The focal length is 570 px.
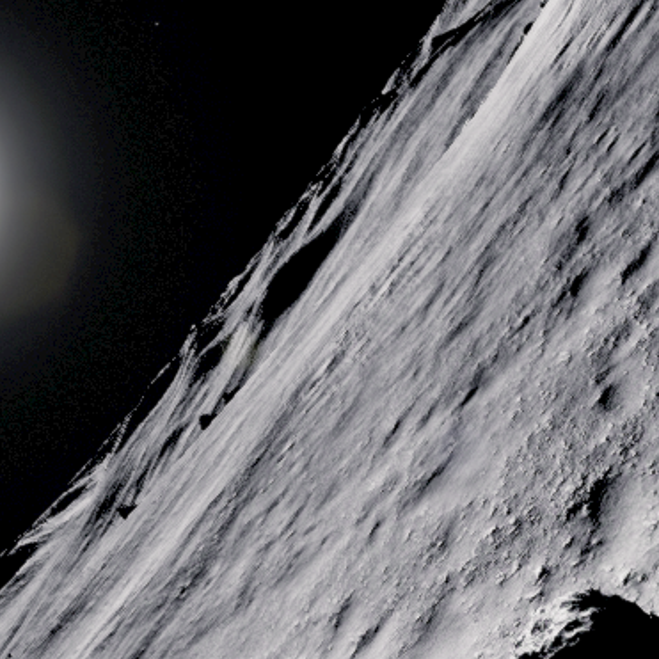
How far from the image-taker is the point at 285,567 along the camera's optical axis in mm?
10627

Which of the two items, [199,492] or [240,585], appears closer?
[240,585]

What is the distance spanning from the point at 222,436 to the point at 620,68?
25824mm

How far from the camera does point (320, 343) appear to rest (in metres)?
24.6

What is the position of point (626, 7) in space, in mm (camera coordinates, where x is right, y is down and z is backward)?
(7594, -8099, -15507)

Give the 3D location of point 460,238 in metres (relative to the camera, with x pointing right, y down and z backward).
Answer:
(3.54, -2.34, -15.66)

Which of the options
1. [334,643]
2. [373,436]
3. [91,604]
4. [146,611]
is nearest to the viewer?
[334,643]

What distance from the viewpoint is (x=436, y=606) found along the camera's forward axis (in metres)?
5.96

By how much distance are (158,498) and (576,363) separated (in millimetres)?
35513

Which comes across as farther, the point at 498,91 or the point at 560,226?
the point at 498,91

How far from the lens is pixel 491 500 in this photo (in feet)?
21.4

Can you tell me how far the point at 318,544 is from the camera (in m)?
10.0

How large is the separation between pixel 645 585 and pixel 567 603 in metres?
0.98

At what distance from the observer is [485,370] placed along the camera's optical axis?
913 centimetres

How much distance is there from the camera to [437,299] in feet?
45.6

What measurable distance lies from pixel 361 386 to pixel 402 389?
292 centimetres

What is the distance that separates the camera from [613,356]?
650cm

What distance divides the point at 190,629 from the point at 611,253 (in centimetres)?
1196

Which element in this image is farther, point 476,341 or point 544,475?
point 476,341

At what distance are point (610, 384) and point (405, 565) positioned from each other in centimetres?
334

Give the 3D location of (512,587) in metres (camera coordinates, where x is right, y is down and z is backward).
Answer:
(1.76, 2.49, -5.20)

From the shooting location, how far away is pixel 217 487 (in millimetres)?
22924

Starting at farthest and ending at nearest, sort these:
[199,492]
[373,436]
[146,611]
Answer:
[199,492]
[146,611]
[373,436]
